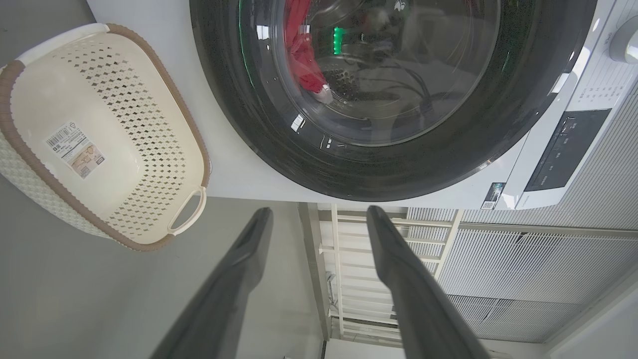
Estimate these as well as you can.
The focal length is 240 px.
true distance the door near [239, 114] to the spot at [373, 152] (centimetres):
23
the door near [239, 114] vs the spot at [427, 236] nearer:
door near [239, 114]
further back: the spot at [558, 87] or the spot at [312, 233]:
spot at [312, 233]
